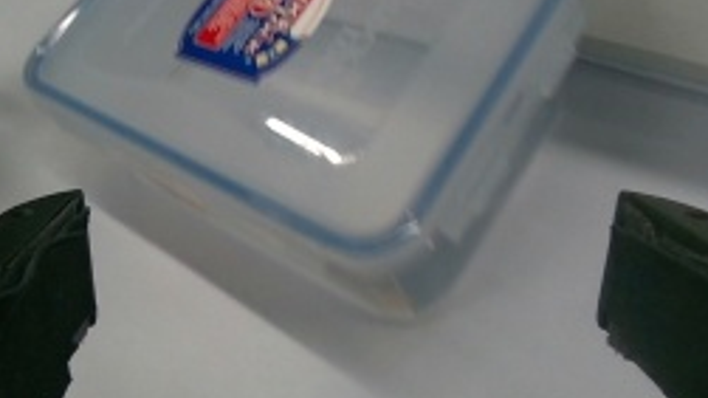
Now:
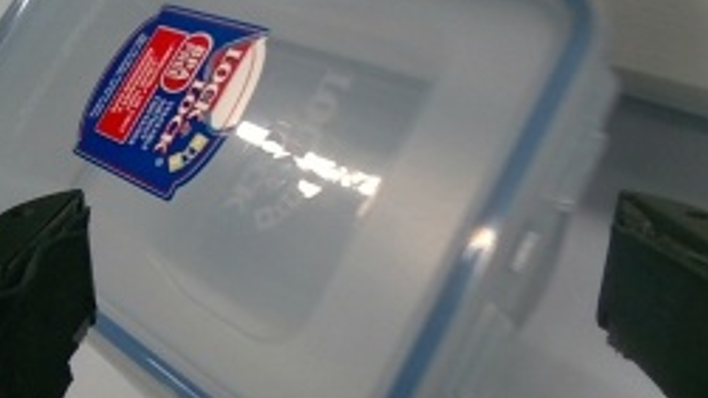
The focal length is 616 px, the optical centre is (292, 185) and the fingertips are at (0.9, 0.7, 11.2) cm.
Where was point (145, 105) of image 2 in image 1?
[236, 24]
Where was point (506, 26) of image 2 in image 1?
out of view
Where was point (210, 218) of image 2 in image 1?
[287, 96]
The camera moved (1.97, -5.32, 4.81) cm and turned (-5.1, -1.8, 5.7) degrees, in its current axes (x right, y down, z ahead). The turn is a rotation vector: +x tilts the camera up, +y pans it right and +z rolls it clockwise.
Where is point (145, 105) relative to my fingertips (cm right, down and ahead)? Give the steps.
Match in image 1: (236, 24)
Lens distortion: small
With the camera's turn undone = (236, 24) rotated by (5.1, 1.8, -5.7) degrees = (235, -30)
Disparity in y = -30 - 105 = -135 px
Pixels from centre = -30 - 185 = -215 px
Depth = (focal length × move down - pixels from centre × move ahead) / disparity = (616 × (-5.32) - (-215) × 4.81) / (-135) = (-3277.12 - (-1034.15)) / (-135) = -2242.97 / (-135) = 16.6 cm
Right of the camera = (x - centre x) × depth / focal length = (145 - 292) × 16.6 / 616 = -4.0 cm
Down from the camera = (y - centre y) × depth / focal length = (105 - 185) × 16.6 / 616 = -2.2 cm
From the fingertips = (right, down, depth) - fingertips = (-4.0, -2.2, 16.6) - (0.9, 0.7, 11.2) = (-4.9, -2.9, 5.4) cm
Would the fingertips close on that exact spot? no
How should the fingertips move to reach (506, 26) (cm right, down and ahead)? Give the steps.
Match in image 1: out of view, so can't triangulate
Depth by eye ≈ 13.1 cm
Right of the camera = (x - centre x) × depth / focal length = (506 - 292) × 13.1 / 616 = 4.6 cm
Down from the camera = (y - centre y) × depth / focal length = (26 - 185) × 13.1 / 616 = -3.4 cm
From the fingertips = (right, down, depth) - fingertips = (4.6, -3.4, 13.1) - (0.9, 0.7, 11.2) = (3.7, -4.1, 1.9) cm
Would the fingertips close on that exact spot? no
